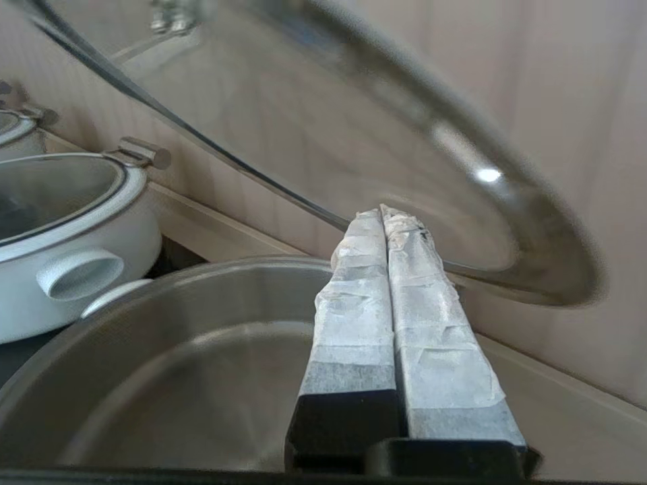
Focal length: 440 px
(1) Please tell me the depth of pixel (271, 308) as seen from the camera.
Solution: 16.0 in
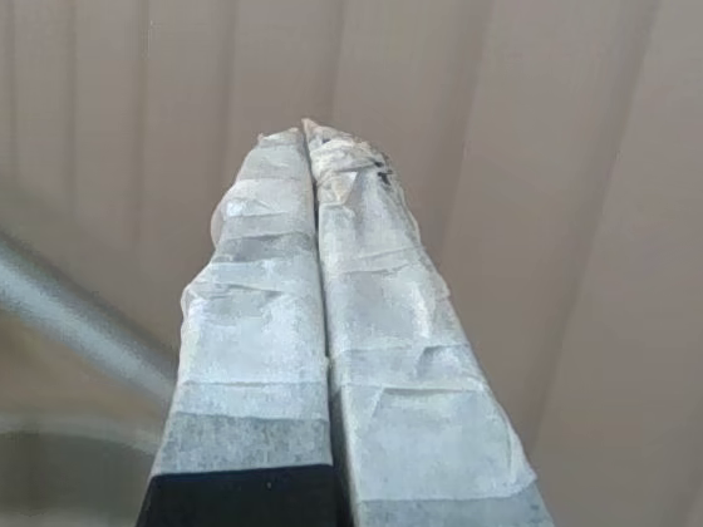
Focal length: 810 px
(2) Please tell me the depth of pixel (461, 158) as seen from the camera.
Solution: 15.2 in
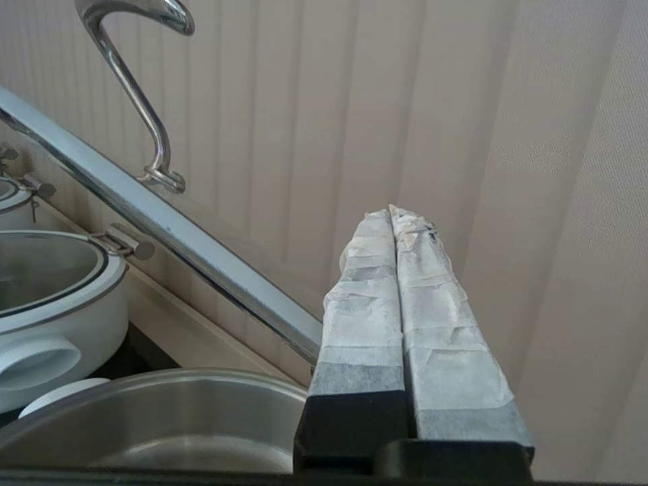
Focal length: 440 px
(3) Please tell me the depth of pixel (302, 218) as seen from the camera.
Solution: 18.4 in
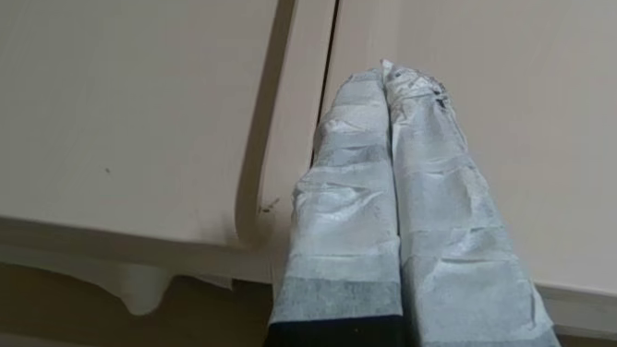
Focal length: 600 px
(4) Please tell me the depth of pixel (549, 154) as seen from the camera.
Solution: 8.2 in
